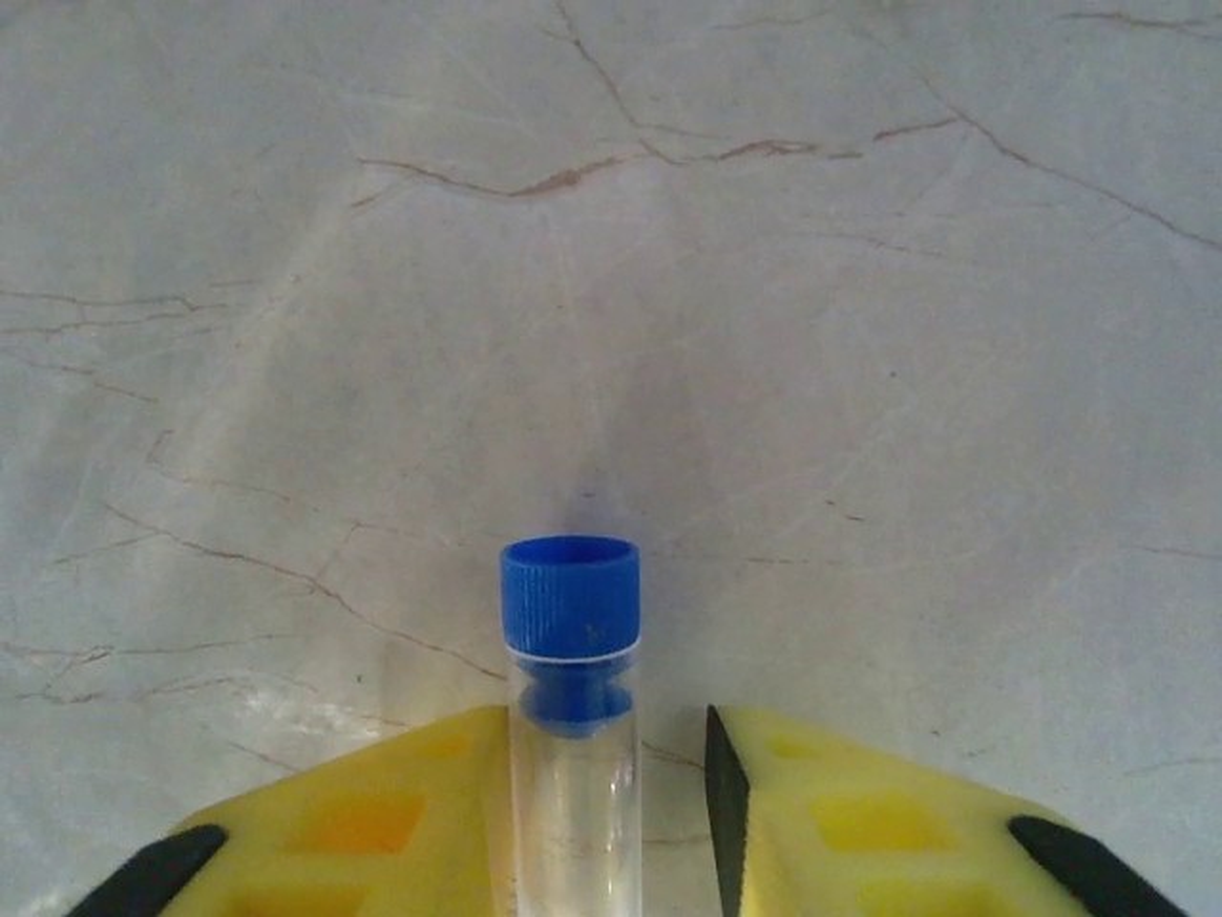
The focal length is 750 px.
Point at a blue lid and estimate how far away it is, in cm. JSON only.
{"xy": [569, 587], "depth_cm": 7.8}
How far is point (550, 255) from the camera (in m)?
0.087
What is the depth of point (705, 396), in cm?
8.8
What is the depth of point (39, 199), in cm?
8.7
